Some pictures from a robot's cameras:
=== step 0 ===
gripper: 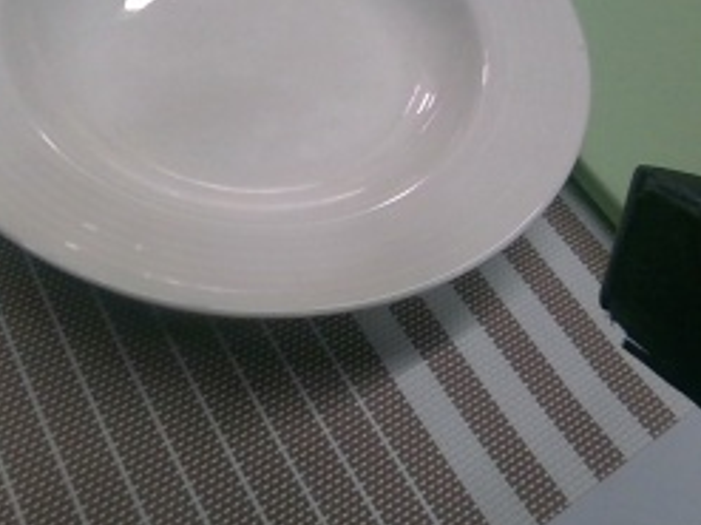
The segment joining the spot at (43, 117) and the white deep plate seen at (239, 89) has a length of 7 centimetres.
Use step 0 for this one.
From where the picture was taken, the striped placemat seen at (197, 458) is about 15 centimetres away.
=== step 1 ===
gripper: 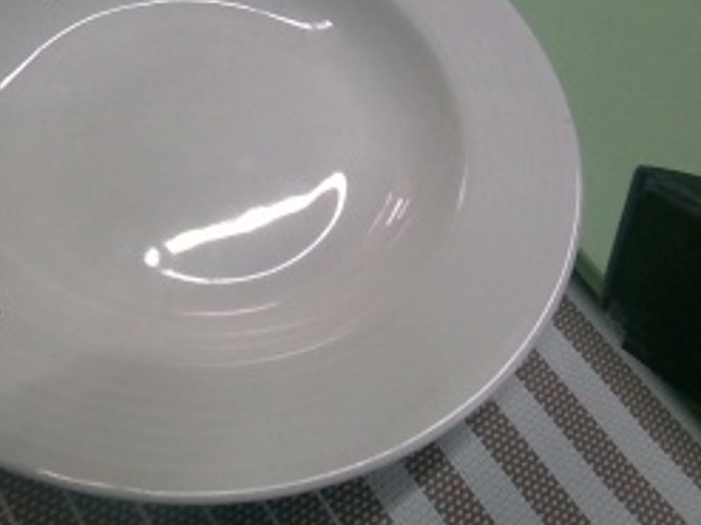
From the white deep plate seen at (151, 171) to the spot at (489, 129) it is 10 centimetres.
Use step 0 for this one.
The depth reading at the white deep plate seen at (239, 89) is 20 centimetres.
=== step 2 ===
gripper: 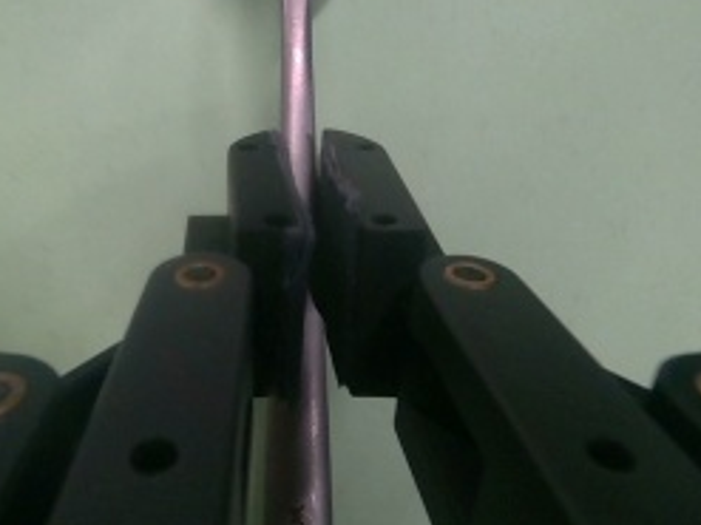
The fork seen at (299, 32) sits 10 centimetres from the camera.
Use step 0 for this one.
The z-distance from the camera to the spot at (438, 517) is 17 centimetres.
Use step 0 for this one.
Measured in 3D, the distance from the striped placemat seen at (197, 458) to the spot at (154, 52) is 13 centimetres.
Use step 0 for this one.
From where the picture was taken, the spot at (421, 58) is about 22 centimetres away.
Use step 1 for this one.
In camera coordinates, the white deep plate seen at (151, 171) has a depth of 17 centimetres.
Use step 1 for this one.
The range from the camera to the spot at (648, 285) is 9 centimetres.
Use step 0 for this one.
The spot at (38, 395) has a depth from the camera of 15 centimetres.
